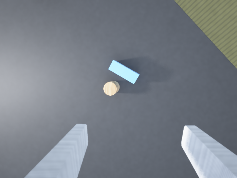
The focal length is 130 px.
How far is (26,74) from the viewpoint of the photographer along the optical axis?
1.358ft

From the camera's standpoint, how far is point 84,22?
35.1cm

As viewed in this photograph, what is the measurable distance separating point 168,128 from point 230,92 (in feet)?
0.565

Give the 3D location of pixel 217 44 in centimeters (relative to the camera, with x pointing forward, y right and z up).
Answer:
(83.6, 65.6, 29.7)

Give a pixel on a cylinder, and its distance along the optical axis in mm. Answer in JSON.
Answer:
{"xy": [111, 87], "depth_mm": 323}

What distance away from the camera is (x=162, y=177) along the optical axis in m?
0.374

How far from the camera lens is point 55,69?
39.0cm

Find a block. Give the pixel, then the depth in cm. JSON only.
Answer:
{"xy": [123, 71], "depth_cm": 31.3}

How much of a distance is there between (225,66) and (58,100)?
46.9cm

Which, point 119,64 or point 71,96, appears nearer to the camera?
point 119,64

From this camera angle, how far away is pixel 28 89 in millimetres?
420

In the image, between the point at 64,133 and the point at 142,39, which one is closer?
the point at 142,39

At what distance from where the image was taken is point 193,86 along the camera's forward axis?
0.322 meters

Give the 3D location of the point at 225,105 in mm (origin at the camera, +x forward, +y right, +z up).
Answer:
(314, 267, -40)

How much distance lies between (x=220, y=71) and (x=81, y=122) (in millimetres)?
404

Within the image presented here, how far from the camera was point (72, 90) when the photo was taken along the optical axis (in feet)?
1.278

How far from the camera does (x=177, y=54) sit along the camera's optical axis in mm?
318

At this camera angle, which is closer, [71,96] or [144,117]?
[144,117]

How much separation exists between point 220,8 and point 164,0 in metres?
0.795
